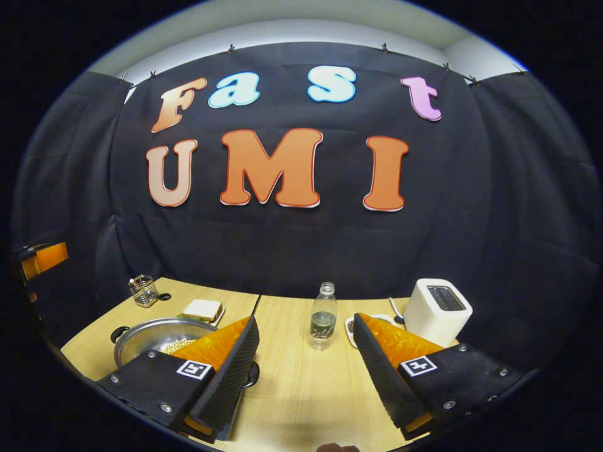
The toaster at (x=437, y=307) sits 13.7 inches from the camera.
Out of the spot at pixel (x=195, y=262) and the spot at pixel (x=347, y=99), closest to the camera is the spot at pixel (x=347, y=99).
The distance between the camera and the spot at pixel (x=309, y=358) comes out to 15.3 inches.
Looking through the camera, the spot at pixel (x=416, y=167) is about 25.5 inches away.
Checking the spot at pixel (x=434, y=326) against the spot at pixel (x=300, y=270), the one with less depth is the spot at pixel (x=434, y=326).
The segment joining the toaster at (x=437, y=307) and the spot at pixel (x=416, y=167) has a length of 22.4 inches.
